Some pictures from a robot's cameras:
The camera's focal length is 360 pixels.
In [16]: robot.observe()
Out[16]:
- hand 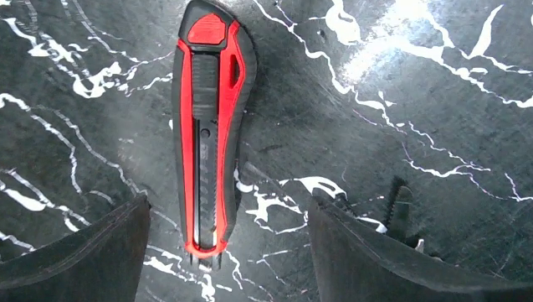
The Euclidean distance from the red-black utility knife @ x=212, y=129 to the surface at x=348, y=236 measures 0.104 m.
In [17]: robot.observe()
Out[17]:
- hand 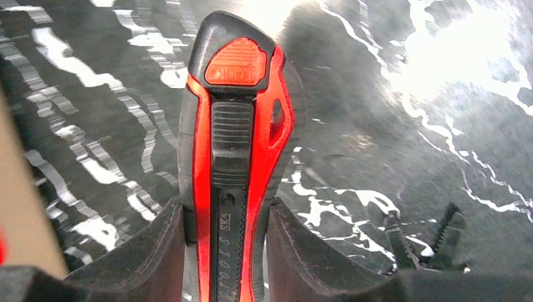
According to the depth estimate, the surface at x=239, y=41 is 0.107 m from the camera.
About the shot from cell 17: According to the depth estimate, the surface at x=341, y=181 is 0.231 m from the camera.
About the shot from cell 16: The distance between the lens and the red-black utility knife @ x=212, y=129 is 0.186 m.
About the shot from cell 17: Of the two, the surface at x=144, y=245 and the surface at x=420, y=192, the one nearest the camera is the surface at x=144, y=245.
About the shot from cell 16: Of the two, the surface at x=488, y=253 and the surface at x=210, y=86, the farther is the surface at x=488, y=253.
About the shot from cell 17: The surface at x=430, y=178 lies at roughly 0.219 m from the camera.
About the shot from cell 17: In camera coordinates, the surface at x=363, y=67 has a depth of 0.203 m.
